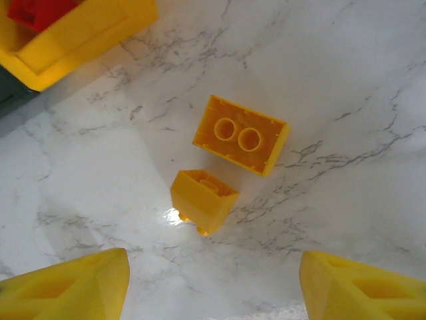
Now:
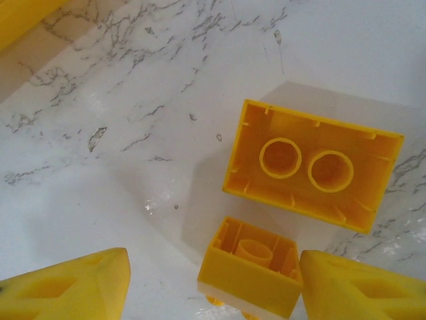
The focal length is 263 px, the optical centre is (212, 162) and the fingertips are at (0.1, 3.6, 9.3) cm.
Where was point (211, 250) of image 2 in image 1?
[180, 173]
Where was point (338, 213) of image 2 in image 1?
[251, 163]
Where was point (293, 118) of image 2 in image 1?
[234, 107]
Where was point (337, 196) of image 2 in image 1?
[251, 154]
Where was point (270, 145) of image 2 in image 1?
[221, 121]
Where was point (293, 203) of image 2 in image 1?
[227, 154]
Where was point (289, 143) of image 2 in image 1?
[230, 121]
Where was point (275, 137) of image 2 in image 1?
[223, 117]
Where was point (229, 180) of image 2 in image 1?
[196, 138]
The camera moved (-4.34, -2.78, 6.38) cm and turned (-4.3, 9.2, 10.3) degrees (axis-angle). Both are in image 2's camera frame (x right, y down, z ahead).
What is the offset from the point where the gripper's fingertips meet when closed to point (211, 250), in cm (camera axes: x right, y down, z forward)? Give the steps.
Match in image 1: (180, 173)
Lens distortion: small
With the camera's turn undone = (180, 173) rotated by (4.3, -9.2, -10.3) degrees = (137, 163)
Disparity in y = 163 − 250 = -87 px
Pixels from centre = 163 − 162 = 1 px
Depth = (focal length × move down − pixels from centre × move ahead) / disparity = (263 × (-2.78) − 1 × 6.38) / (-87) = (-731.14 − 6.38) / (-87) = -737.52 / (-87) = 8.5 cm
Right of the camera = (x − centre x) × depth / focal length = (211 − 212) × 8.5 / 263 = 0.0 cm
Down from the camera = (y − centre y) × depth / focal length = (250 − 162) × 8.5 / 263 = 2.8 cm
From the fingertips = (right, down, depth) − fingertips = (0.0, 2.8, 8.5) − (0.1, 3.6, 9.3) = (-0.1, -0.8, -0.8) cm
Would the fingertips close on that exact spot? maybe
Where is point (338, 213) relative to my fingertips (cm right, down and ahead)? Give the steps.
Match in image 1: (251, 163)
Lens distortion: small
With the camera's turn undone = (251, 163) rotated by (4.3, -9.2, -10.3) degrees = (207, 140)
Disparity in x = 207 − 338 = -131 px
Pixels from centre = 207 − 212 = -5 px
Depth = (focal length × move right − pixels from centre × move ahead) / disparity = (263 × (-4.34) − (-5) × 6.38) / (-131) = (-1141.42 − (-31.9)) / (-131) = -1109.52 / (-131) = 8.5 cm
Right of the camera = (x − centre x) × depth / focal length = (338 − 212) × 8.5 / 263 = 4.1 cm
Down from the camera = (y − centre y) × depth / focal length = (213 − 162) × 8.5 / 263 = 1.6 cm
From the fingertips = (right, down, depth) − fingertips = (4.1, 1.6, 8.5) − (0.1, 3.6, 9.3) = (4.0, -2.0, -0.8) cm
Would the fingertips close on that exact spot? no
